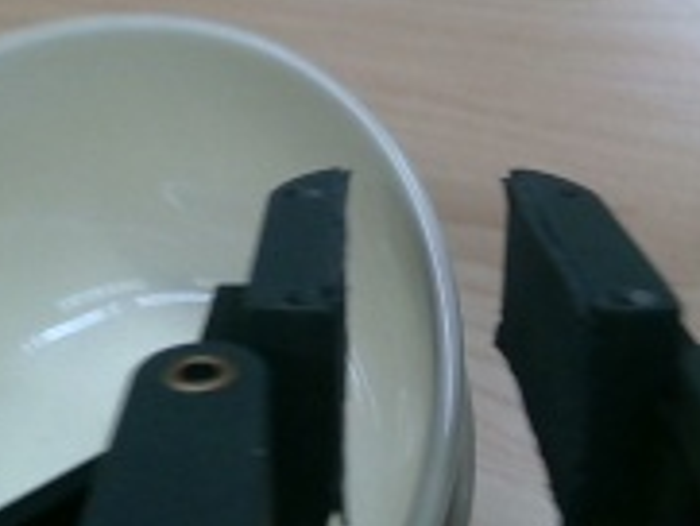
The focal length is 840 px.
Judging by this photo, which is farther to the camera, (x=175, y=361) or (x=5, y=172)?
(x=5, y=172)

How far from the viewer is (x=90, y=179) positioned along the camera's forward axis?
0.664ft

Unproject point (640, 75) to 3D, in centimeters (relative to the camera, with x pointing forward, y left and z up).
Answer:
(26.3, -9.3, 6.0)

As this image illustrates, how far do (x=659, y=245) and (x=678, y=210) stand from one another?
1.3 centimetres

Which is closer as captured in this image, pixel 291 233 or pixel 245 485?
pixel 245 485

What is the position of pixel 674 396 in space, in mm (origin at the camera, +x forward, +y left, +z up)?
(75, -29, -12)

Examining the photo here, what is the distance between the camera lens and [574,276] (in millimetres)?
80

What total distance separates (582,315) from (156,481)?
39 mm

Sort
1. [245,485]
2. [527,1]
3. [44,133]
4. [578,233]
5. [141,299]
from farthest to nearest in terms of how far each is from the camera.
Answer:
[527,1]
[141,299]
[44,133]
[578,233]
[245,485]

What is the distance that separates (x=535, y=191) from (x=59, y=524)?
6.1 centimetres

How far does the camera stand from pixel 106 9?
0.313m

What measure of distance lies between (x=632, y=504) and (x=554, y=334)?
0.056 feet

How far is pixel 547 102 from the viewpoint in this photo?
0.262m

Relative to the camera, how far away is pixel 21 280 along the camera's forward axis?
0.686 feet

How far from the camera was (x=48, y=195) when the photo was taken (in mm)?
202

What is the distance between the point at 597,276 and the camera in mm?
80

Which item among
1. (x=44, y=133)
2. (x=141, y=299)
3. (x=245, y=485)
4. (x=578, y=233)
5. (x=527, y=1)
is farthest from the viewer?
(x=527, y=1)

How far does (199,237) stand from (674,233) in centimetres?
12.9

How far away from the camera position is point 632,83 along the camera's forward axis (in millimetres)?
261

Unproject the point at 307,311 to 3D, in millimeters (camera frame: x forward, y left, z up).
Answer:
(76, 4, -4)

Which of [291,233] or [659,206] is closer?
[291,233]

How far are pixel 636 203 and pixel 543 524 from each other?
95 millimetres

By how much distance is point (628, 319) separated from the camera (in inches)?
2.93
